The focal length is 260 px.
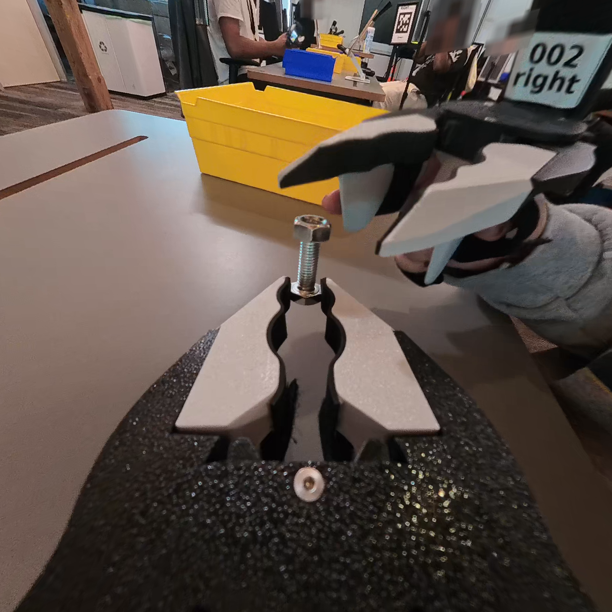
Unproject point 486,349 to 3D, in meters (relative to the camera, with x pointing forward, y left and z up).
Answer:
(0.232, -0.164, -0.040)

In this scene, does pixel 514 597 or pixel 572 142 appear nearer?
pixel 514 597

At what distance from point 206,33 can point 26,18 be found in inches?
145.14

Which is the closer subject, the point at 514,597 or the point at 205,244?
the point at 514,597

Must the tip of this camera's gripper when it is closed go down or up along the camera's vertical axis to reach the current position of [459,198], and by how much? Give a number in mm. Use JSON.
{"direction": "up", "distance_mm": 22}

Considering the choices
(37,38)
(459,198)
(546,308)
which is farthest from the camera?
(37,38)

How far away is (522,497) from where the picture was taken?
0.05 meters

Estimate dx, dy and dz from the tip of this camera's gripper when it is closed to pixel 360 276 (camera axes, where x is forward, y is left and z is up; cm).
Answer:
(13.2, -6.0, 1.7)

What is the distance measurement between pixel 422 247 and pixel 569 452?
0.20m

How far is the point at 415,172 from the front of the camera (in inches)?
6.26

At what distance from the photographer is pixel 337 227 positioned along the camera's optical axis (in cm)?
35.3

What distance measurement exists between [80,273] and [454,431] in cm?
30.3

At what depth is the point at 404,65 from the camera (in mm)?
3831

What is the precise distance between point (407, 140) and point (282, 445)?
0.19 m

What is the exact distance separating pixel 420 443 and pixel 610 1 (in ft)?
0.66

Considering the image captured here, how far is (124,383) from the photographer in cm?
17.1

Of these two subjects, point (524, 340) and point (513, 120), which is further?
point (524, 340)

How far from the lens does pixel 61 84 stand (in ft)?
11.15

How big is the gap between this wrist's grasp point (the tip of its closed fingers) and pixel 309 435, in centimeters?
9.8

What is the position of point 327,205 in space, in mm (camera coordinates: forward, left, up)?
(174, -14, 68)

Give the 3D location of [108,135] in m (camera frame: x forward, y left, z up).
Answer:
(0.486, 0.374, 0.322)

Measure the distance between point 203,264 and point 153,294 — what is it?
0.188 ft

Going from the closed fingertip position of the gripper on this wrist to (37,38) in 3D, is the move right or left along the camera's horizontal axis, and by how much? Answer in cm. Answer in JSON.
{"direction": "left", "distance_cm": 331.2}

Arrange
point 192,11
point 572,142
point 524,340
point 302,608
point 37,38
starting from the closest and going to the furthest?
1. point 302,608
2. point 572,142
3. point 524,340
4. point 192,11
5. point 37,38

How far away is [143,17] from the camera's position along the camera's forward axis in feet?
10.22

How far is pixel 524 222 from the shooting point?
131 mm

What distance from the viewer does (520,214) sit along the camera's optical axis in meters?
0.13
